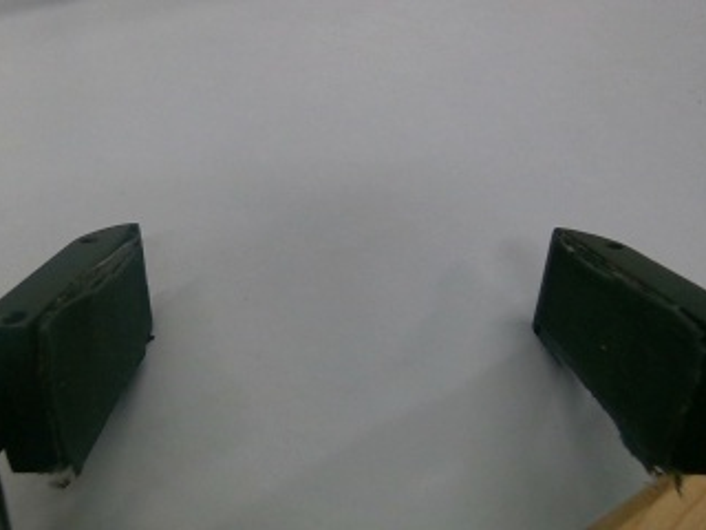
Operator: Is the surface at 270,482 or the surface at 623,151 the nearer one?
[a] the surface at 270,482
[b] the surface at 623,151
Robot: a
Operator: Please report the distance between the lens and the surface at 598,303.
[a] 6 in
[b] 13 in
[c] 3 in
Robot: c
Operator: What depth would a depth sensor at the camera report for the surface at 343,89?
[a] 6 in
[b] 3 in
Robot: a
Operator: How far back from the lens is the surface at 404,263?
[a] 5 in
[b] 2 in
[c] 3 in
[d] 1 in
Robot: a
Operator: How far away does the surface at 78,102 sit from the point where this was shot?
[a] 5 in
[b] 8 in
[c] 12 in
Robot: a
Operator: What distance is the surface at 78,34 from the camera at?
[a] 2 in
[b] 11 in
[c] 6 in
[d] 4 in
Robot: c
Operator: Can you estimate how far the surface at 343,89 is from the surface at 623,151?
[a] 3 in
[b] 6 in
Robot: a
